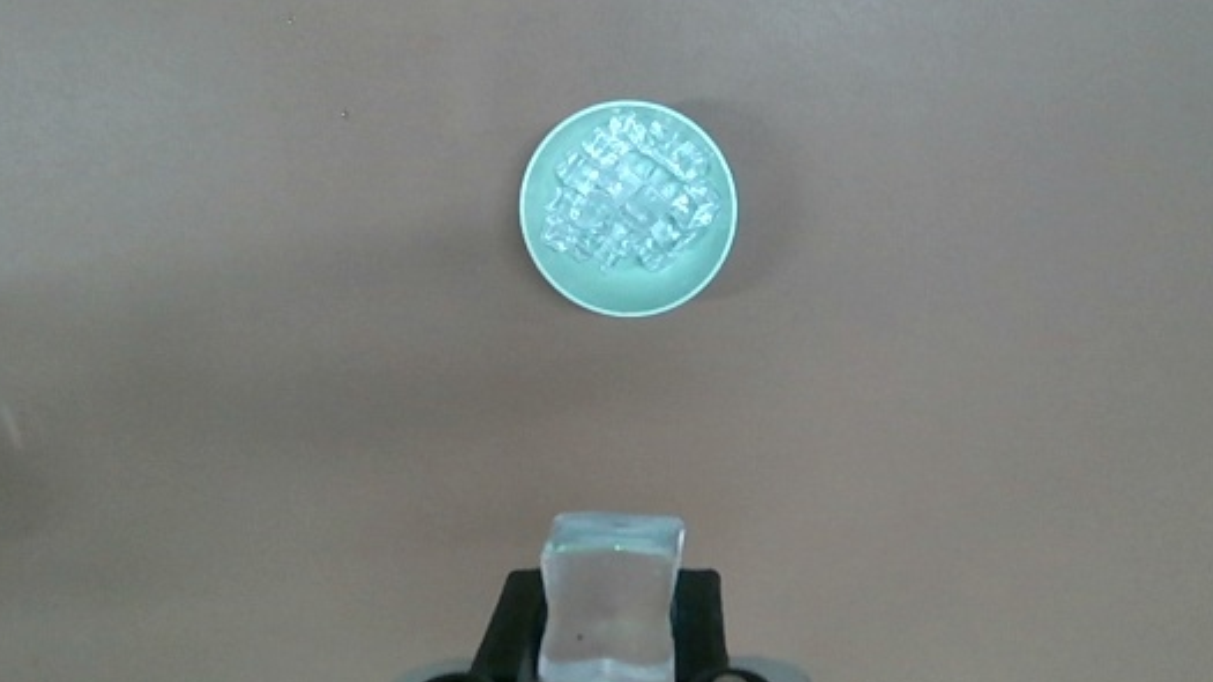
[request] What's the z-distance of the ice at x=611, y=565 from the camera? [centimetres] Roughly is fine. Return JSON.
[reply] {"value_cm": 15}
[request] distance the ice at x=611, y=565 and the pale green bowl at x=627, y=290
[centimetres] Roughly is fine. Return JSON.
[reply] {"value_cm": 43}
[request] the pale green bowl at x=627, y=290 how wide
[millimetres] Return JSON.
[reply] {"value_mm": 134}
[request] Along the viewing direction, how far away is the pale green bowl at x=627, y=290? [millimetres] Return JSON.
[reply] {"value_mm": 578}
